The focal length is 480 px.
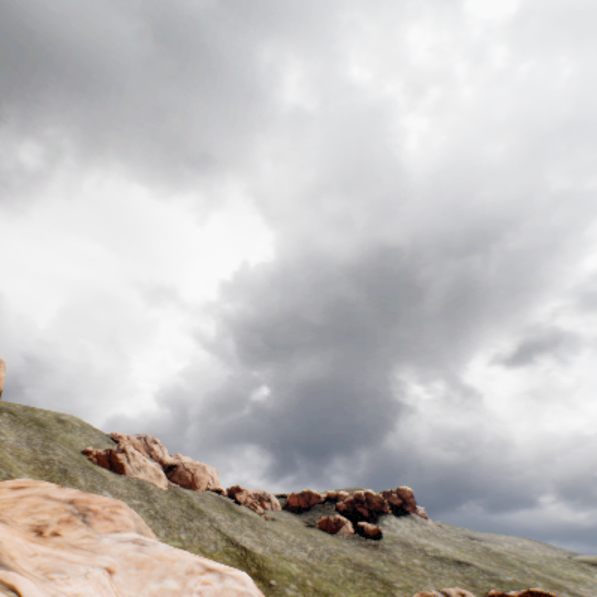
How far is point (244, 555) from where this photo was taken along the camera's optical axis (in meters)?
61.9

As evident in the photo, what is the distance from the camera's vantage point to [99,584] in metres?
14.8

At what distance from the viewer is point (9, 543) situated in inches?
599

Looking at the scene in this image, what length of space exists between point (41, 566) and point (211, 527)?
205 feet

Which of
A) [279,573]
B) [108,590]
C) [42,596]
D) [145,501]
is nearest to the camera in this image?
[42,596]

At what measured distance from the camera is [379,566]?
7304cm

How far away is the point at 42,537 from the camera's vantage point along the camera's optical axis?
58.2 ft

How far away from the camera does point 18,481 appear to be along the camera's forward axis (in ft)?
83.3

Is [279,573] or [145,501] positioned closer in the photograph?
[279,573]

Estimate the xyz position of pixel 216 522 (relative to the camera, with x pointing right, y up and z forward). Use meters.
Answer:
(-13.78, -37.71, 73.39)

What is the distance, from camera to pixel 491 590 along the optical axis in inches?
2761

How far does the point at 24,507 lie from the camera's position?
20402 millimetres

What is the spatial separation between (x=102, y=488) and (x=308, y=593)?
3730 centimetres

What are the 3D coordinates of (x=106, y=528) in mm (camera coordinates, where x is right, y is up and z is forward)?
(-9071, -11004, 20390)

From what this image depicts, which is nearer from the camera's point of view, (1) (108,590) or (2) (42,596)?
(2) (42,596)

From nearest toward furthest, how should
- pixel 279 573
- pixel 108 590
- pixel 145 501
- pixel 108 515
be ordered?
pixel 108 590
pixel 108 515
pixel 279 573
pixel 145 501

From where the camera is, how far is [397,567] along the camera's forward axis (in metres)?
74.0

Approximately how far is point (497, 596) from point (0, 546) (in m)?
74.4

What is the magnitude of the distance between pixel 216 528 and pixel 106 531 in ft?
186

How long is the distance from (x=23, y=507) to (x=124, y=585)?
791 centimetres

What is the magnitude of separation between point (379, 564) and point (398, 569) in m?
3.06

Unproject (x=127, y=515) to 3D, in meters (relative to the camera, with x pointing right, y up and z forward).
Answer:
(-8.80, -11.29, 22.39)

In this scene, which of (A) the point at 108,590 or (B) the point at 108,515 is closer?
(A) the point at 108,590
